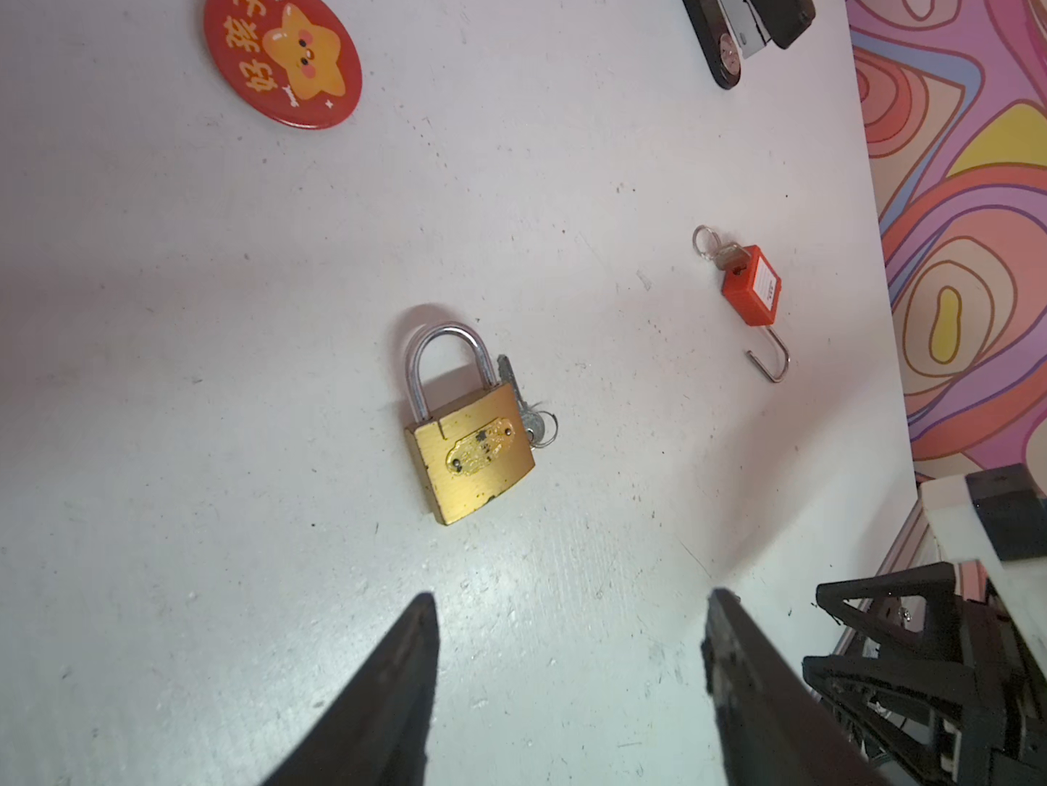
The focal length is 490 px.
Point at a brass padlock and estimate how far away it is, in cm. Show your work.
Pixel: (469, 441)
Edge pixels: (408, 438), (515, 395)
Size in pixels = sqrt((515 - 408)**2 + (438 - 395)**2) = 115 px
True size ~ 4.8 cm
Distance from the camera = focal length * true size / size in pixels = 490 * 4.8 / 115 = 20.5 cm
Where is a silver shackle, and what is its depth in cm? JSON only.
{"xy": [460, 329], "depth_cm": 20.4}
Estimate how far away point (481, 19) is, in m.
0.235
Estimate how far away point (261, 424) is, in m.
0.163
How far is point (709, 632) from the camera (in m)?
0.088
